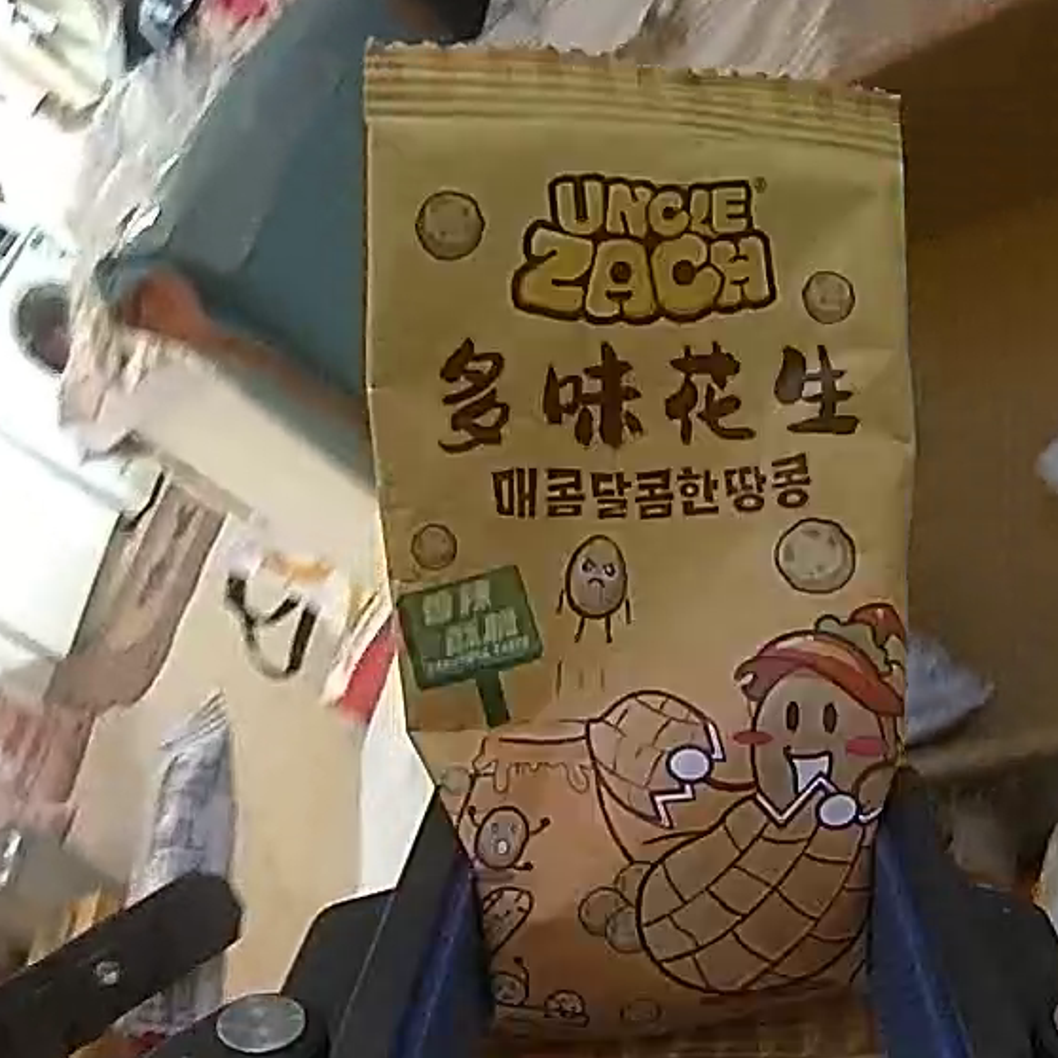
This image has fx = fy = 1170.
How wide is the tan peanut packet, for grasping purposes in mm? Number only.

47

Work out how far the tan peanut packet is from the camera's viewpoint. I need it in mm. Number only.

99

